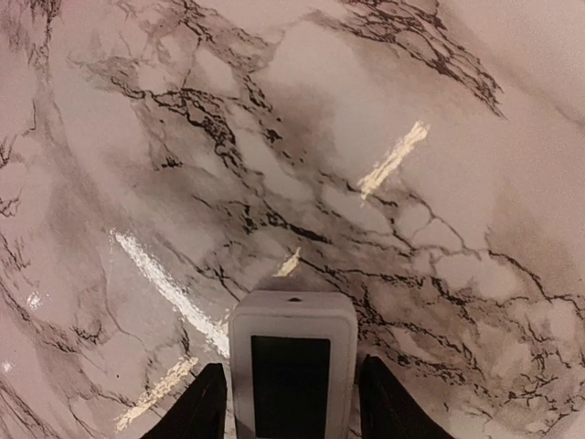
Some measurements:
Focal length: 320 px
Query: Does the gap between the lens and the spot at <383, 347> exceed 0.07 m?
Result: yep
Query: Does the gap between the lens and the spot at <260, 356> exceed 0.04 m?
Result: yep
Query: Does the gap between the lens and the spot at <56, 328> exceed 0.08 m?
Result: yep
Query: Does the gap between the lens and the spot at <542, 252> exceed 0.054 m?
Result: yep
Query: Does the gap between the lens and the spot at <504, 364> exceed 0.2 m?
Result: nope
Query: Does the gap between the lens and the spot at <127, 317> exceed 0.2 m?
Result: nope
